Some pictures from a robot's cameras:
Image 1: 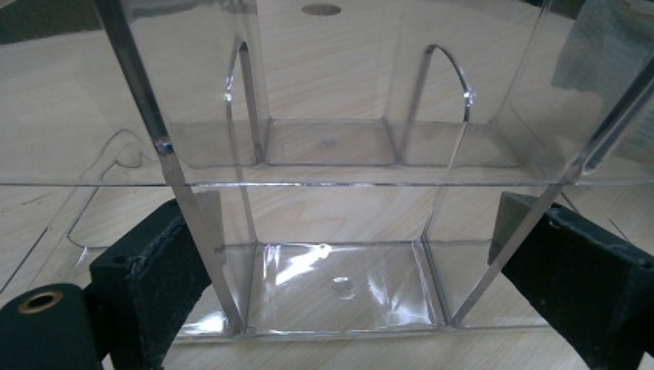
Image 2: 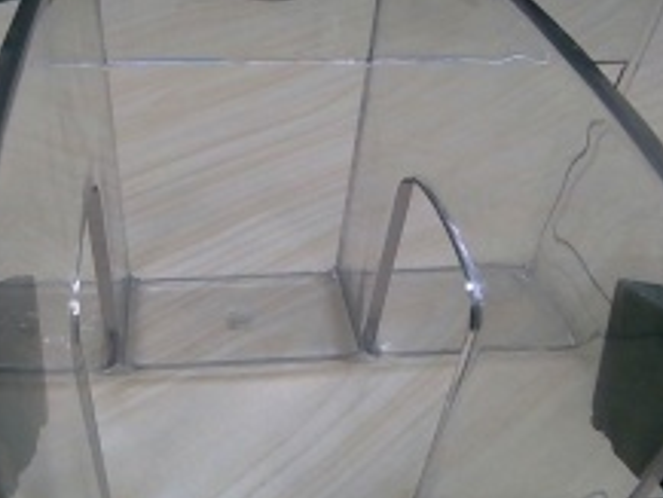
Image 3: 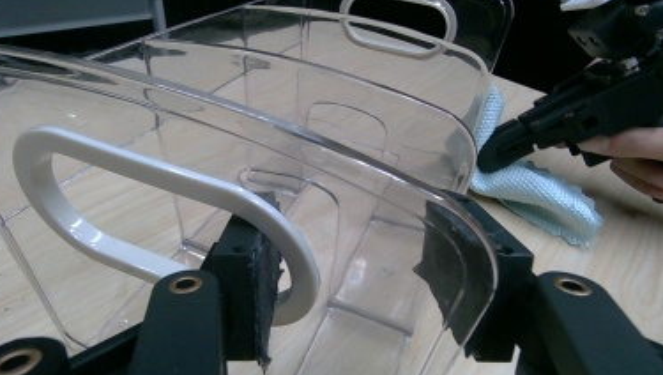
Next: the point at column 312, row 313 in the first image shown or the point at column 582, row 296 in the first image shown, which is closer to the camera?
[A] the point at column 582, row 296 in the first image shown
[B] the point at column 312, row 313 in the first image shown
A
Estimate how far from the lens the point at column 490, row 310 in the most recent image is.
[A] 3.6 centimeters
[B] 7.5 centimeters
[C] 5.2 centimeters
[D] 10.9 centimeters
B
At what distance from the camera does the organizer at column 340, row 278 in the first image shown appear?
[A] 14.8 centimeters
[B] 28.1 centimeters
A
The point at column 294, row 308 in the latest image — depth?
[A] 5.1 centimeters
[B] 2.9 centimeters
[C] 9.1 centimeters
C
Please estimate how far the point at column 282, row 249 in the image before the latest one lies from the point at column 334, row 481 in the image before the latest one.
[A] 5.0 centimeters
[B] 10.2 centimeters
B
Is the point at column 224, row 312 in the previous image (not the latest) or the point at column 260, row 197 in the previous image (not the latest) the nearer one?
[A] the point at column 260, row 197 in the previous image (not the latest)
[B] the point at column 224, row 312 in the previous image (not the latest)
B
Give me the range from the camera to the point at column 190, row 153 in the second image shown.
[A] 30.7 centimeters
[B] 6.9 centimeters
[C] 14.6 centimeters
A
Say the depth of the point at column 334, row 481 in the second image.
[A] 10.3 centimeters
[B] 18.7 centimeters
B
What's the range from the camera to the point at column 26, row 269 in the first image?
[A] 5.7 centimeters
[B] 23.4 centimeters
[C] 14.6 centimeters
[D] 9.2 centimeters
C
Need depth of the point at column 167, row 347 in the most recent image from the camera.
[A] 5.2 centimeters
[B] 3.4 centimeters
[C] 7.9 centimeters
A
